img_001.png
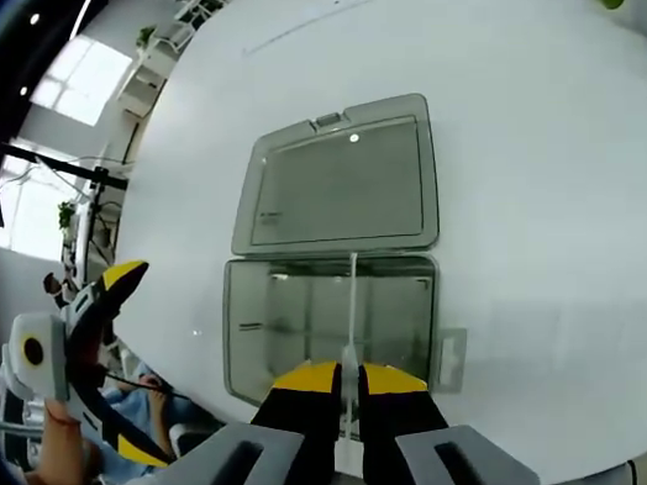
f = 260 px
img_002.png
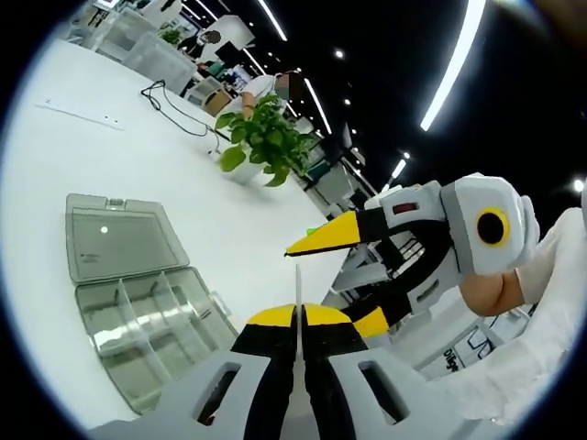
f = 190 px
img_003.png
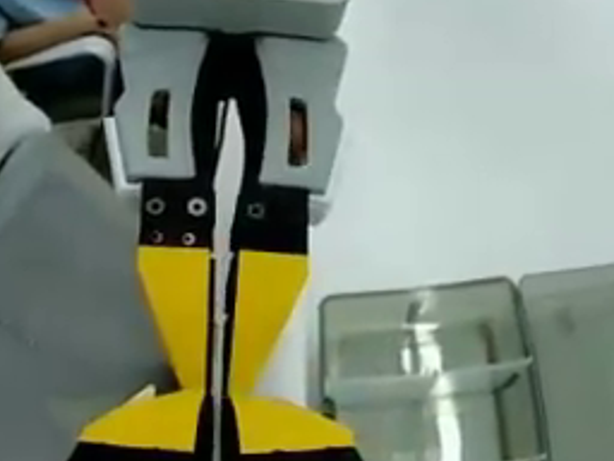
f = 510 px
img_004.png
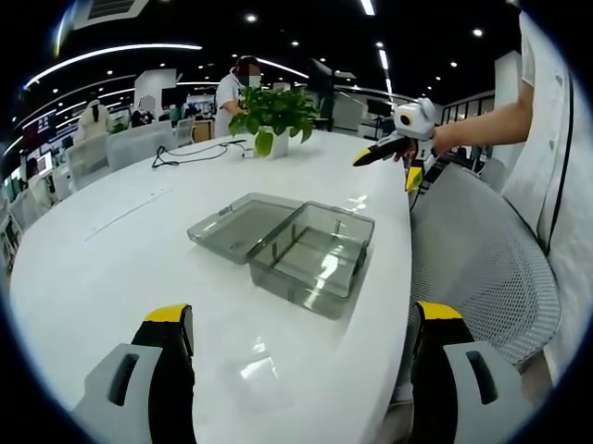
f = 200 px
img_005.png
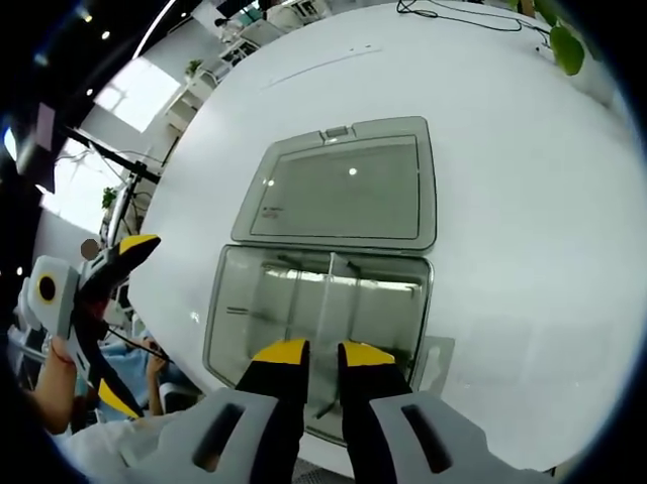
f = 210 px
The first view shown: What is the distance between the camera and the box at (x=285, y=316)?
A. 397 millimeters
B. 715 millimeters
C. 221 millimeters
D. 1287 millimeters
C

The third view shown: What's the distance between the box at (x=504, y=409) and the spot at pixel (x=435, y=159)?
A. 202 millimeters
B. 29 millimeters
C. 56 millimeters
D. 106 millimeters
A

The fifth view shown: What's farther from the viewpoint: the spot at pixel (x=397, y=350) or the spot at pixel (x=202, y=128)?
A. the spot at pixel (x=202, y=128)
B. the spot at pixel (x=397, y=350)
A

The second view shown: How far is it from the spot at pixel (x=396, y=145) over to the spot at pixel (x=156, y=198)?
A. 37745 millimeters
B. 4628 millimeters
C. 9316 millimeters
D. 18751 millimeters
B

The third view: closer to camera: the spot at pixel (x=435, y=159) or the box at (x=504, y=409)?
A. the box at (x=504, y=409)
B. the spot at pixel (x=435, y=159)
A

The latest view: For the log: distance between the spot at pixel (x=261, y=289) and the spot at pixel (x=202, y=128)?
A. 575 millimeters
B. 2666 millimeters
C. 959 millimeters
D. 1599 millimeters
A

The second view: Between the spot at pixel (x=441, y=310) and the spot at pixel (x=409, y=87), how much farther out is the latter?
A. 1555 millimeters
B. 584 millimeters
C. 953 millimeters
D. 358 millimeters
B

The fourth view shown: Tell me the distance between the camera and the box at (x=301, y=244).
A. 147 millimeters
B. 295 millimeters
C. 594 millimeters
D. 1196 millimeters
B

